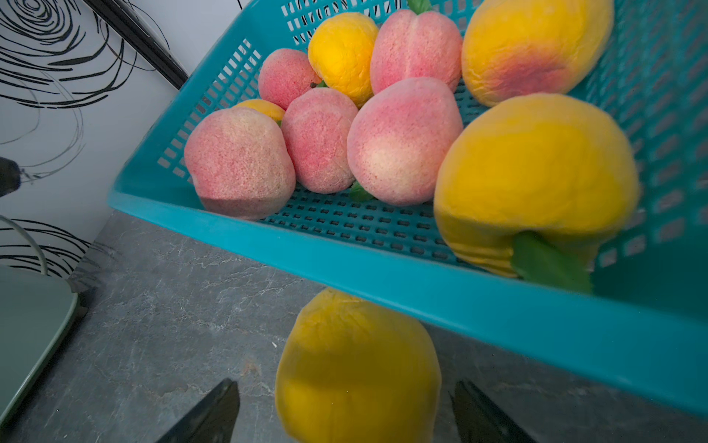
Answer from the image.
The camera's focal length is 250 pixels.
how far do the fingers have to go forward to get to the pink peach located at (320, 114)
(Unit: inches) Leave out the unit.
5.3
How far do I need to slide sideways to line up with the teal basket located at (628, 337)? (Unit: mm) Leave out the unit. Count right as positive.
42
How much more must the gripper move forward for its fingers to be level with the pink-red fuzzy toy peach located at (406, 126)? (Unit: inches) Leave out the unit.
3.1
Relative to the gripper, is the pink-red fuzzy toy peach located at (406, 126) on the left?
No.
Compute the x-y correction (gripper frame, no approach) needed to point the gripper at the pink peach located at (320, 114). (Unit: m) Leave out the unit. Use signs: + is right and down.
(-0.025, -0.071)
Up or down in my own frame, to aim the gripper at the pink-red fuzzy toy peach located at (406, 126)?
up
